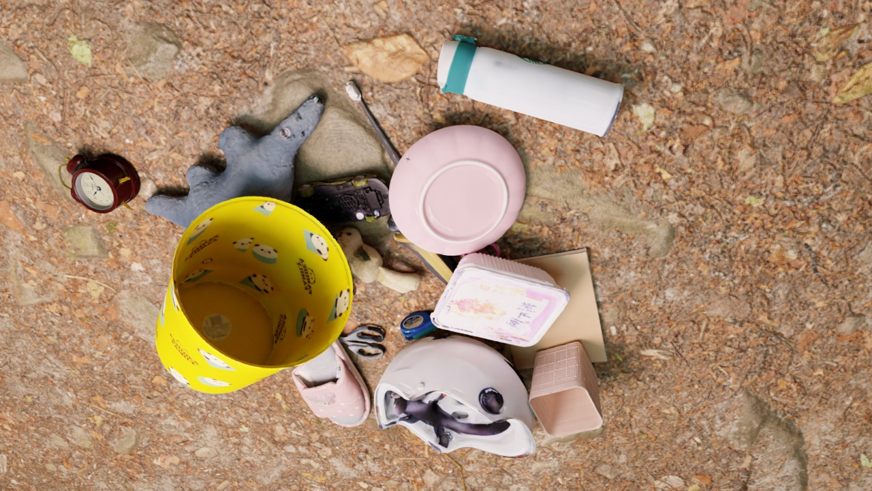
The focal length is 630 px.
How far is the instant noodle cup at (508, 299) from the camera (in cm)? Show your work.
Edges: (446, 287), (559, 315)
Physical size ≈ 17.0 cm
Apparent size = sqrt((559 - 446)^2 + (315 - 287)^2) = 116 px
Distance from the camera = focal length * physical size / apparent size = 630 * 17.0 / 116 = 92.3 cm
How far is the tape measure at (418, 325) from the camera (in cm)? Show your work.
Edges: (401, 331), (431, 320)
Physical size ≈ 5.1 cm
Apparent size = sqrt((431 - 401)^2 + (331 - 320)^2) = 32 px
Distance from the camera = focal length * physical size / apparent size = 630 * 5.1 / 32 = 100.4 cm
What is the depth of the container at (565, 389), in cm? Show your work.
Edges: (566, 343), (566, 436)
Physical size ≈ 14.4 cm
Apparent size = 436 - 343 = 93 px
Distance from the camera = focal length * physical size / apparent size = 630 * 14.4 / 93 = 97.5 cm
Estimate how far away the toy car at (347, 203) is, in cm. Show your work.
Edges: (294, 203), (388, 193)
Physical size ≈ 13.8 cm
Apparent size = sqrt((388 - 294)^2 + (203 - 193)^2) = 95 px
Distance from the camera = focal length * physical size / apparent size = 630 * 13.8 / 95 = 91.5 cm
